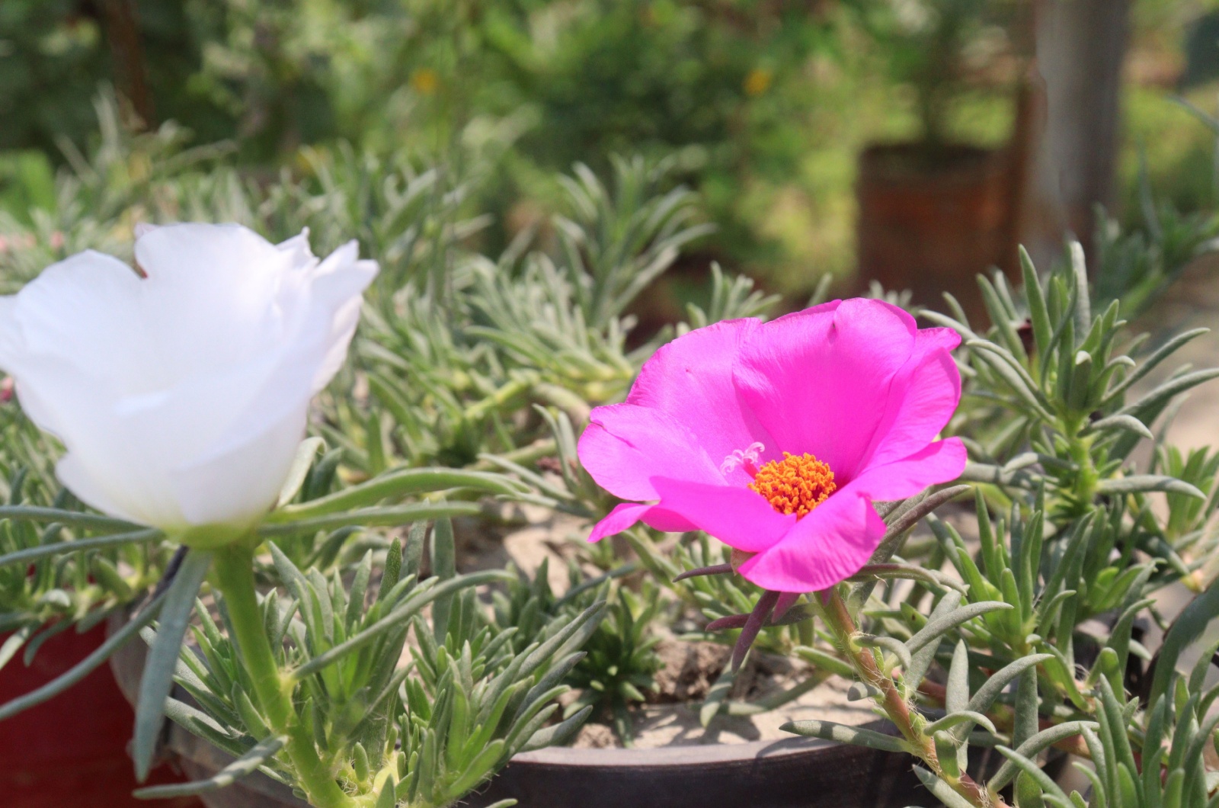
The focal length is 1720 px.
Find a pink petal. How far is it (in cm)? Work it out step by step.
Pixel: (824, 377)
Edge pixels: (766, 456), (895, 306)
Size in pixels = sqrt((895 - 766)^2 + (456 - 306)^2) = 198 px
Real size ≈ 2.6 cm
Distance from the camera = focal length * real size / size in pixels = 1720 * 2.6 / 198 = 22.6 cm
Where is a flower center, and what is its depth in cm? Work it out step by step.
Pixel: (795, 483)
Edge pixels: (750, 485), (833, 482)
Size in pixels = sqrt((833 - 750)^2 + (485 - 482)^2) = 83 px
Real size ≈ 1.0 cm
Distance from the camera = focal length * real size / size in pixels = 1720 * 1.0 / 83 = 20.7 cm
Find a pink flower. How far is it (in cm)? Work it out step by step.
Pixel: (784, 434)
Edge pixels: (597, 479), (960, 394)
Size in pixels = sqrt((960 - 597)^2 + (479 - 394)^2) = 373 px
Real size ≈ 4.7 cm
Distance from the camera = focal length * real size / size in pixels = 1720 * 4.7 / 373 = 21.7 cm
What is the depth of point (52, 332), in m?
0.186
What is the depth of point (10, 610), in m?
0.261
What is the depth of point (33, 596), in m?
0.265
